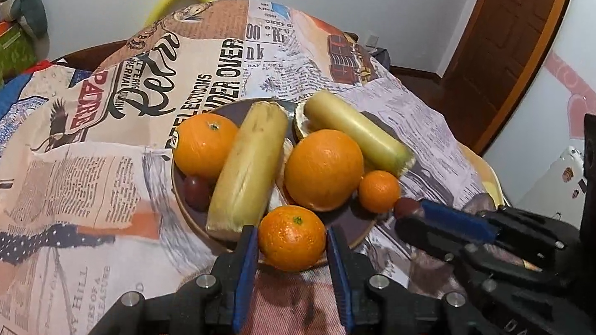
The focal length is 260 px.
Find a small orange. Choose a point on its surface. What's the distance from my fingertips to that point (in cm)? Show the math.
Where the fingertips would meet: pixel (293, 235), depth ≈ 13.1 cm
Small orange: pixel (292, 235), depth ≈ 11.0 cm
Forward = object depth - fingertip depth = 11.0 - 13.1 = -2.1 cm
Right of the fingertips ≈ -0.1 cm
Down from the fingertips ≈ -0.5 cm
Straight-line distance = √(forward² + right² + down²) = √((-2.1)² + (-0.1)² + (-0.5)²) = 2.2 cm
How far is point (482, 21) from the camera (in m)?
1.403
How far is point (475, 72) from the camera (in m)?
1.622
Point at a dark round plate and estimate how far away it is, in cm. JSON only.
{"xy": [357, 222], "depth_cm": 21.0}
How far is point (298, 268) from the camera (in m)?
0.112
